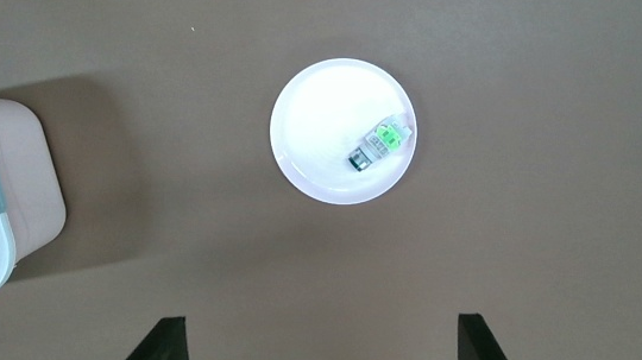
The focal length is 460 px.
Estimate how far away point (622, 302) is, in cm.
61.8
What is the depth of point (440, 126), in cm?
59.1
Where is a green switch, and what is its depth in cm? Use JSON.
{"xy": [381, 141], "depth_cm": 56.9}
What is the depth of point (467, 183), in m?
0.601
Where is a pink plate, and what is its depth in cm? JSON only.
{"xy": [315, 124], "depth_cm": 58.7}
